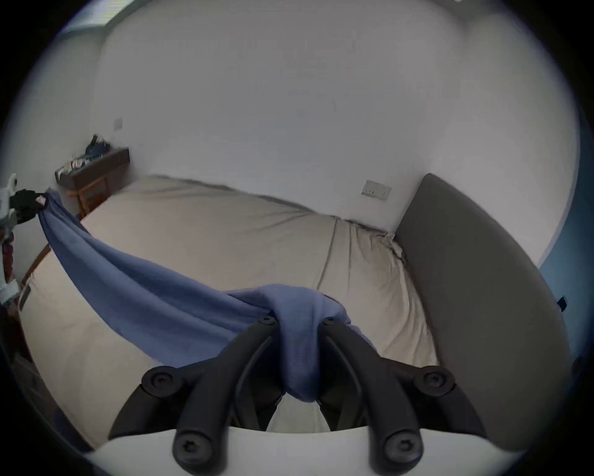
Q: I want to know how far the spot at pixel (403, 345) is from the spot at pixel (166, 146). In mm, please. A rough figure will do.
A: Straight-line distance, the spot at pixel (403, 345) to the spot at pixel (166, 146): 1735 millimetres.
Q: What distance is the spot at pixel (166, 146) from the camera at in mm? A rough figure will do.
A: Measured from the camera, the spot at pixel (166, 146) is 918 millimetres away.
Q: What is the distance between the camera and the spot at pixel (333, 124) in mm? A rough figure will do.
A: Relative to the camera, the spot at pixel (333, 124) sits at a depth of 789 millimetres.
